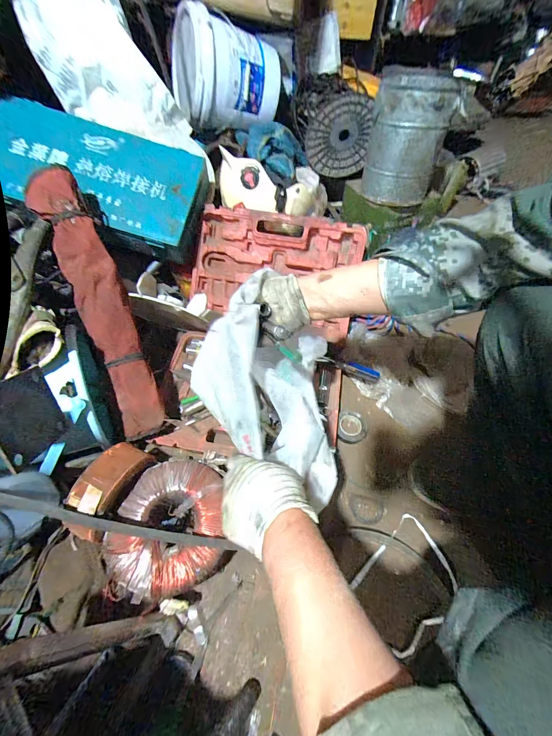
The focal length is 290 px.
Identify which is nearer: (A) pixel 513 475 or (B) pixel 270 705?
(B) pixel 270 705

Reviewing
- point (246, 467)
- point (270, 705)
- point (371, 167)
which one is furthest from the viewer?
point (371, 167)

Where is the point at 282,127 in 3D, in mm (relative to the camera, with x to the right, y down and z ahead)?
(23, -803, 967)

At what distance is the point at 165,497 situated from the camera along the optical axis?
45.7 cm

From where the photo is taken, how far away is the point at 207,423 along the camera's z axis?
0.59 meters

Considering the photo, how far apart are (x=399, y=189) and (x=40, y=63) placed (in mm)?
893

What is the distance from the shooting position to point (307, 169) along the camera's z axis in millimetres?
1008

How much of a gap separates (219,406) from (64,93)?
2.680ft

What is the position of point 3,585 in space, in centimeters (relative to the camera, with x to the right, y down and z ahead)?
(-38.5, 30.6, 40.8)

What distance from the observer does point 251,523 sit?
0.940 feet

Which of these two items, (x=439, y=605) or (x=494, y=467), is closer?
(x=439, y=605)

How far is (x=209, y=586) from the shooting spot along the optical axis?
0.47 metres

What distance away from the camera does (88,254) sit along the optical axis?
1.619 ft

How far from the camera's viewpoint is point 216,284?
69.9cm

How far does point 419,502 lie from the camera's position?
0.53 metres

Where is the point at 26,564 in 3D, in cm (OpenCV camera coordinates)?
(-37.0, 29.1, 42.9)

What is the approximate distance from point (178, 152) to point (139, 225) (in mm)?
192

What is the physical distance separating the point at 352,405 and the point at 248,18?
1.16 meters

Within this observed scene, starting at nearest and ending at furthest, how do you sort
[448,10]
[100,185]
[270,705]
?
1. [270,705]
2. [100,185]
3. [448,10]

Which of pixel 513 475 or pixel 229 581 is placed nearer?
pixel 229 581

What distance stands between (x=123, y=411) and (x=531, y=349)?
0.57 meters

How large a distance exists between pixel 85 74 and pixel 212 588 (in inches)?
42.12

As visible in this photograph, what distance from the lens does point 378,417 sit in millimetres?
628
